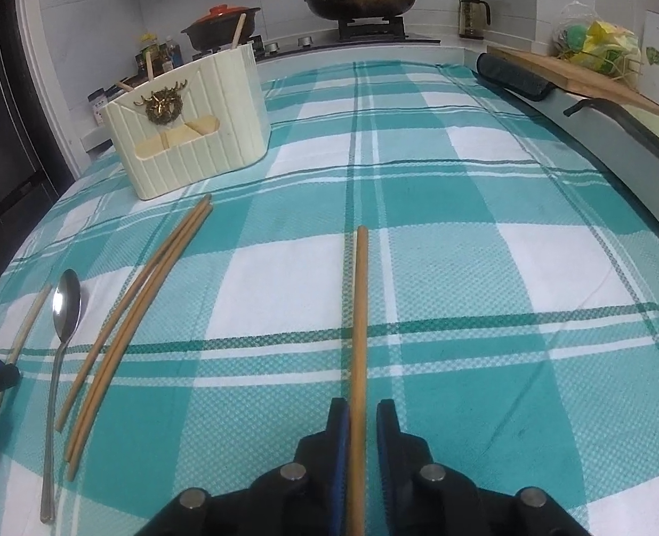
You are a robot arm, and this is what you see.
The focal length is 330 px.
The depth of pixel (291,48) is 728 mm.
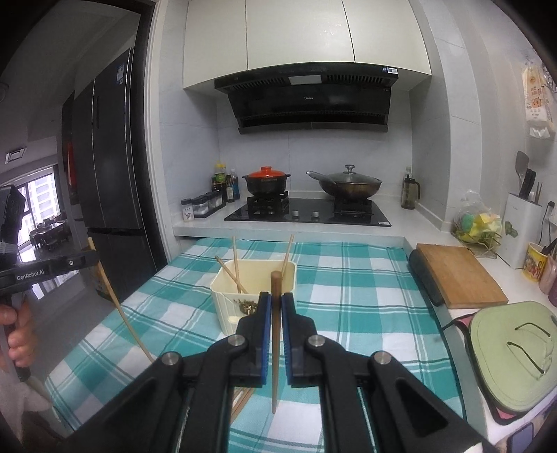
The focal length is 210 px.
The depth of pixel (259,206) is 1059 mm.
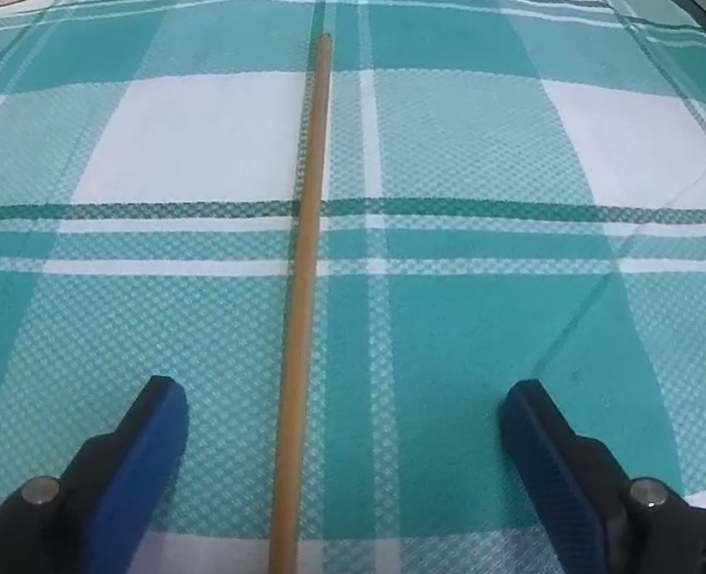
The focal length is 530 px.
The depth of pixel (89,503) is 69 mm.
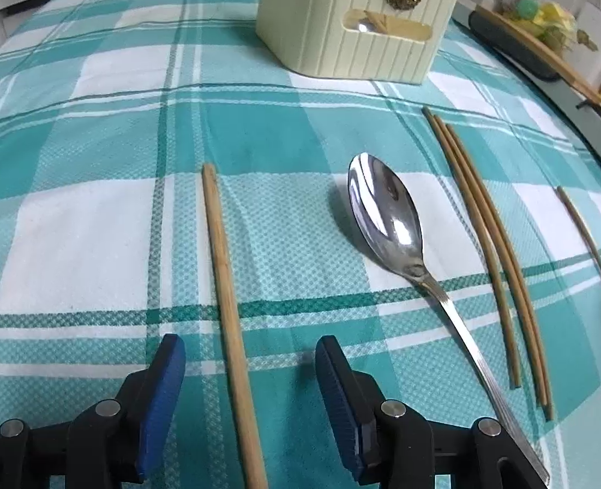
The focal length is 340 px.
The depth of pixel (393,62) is 267 mm.
